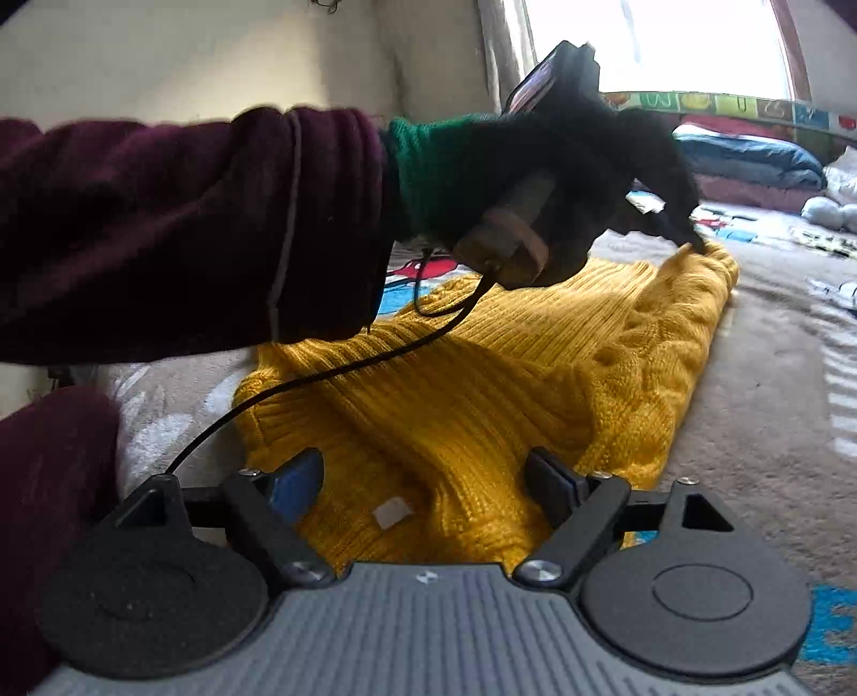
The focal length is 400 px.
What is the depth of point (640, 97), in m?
1.200
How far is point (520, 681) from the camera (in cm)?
3.4
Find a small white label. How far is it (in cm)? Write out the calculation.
Location: (394, 515)
Endpoints: (376, 521), (406, 502)
Apparent size = √((406 - 376)² + (521 - 502)²) = 36 px
Real size ≈ 1.3 cm
Depth = focal length · real size / apparent size = 400 · 1.3 / 36 = 14.4 cm
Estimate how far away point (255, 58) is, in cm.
146.9
